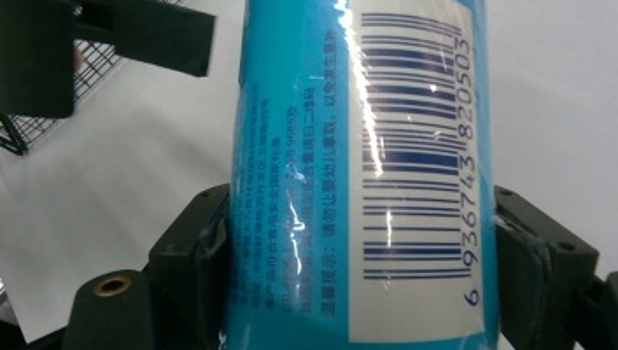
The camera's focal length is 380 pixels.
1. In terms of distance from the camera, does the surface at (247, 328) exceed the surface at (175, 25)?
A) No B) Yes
A)
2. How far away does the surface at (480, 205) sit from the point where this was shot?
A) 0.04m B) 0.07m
B)
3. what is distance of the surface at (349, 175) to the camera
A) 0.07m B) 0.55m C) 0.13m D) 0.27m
A)
